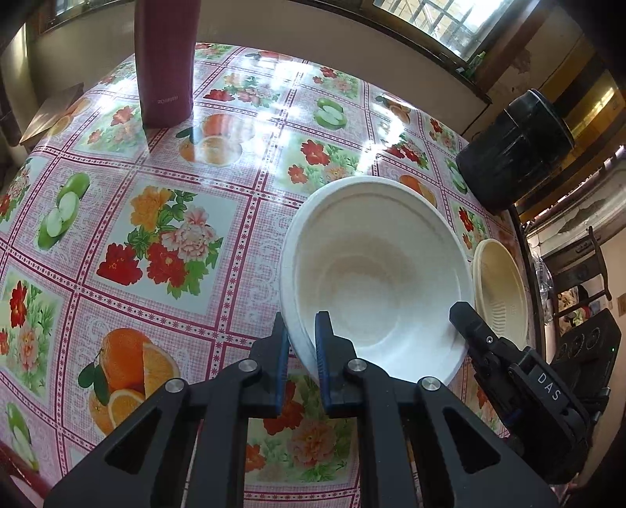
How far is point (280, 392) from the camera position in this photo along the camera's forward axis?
69 mm

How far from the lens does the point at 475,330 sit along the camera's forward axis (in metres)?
0.124

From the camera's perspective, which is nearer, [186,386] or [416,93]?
[186,386]

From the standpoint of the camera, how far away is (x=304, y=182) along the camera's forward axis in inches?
8.88

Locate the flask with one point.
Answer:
(164, 63)

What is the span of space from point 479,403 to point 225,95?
498 millimetres

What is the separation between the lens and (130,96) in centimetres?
21.0

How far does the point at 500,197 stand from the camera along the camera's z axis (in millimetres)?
315

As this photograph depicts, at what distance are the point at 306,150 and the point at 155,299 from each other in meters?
0.208

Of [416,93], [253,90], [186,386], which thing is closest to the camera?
[186,386]

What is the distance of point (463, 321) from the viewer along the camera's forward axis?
133mm

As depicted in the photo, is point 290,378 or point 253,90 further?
point 253,90

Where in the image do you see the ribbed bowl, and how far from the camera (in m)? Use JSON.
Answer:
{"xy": [503, 289], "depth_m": 0.233}

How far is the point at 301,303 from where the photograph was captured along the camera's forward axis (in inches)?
5.42

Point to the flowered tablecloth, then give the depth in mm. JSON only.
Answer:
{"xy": [157, 219], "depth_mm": 168}

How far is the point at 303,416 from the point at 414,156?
1.178 ft

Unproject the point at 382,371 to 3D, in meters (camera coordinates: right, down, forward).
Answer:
(0.027, 0.039, 0.071)

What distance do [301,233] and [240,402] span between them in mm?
88

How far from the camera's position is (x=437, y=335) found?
151 mm

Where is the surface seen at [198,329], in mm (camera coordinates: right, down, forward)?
(-69, 49, 147)

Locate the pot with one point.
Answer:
(513,152)
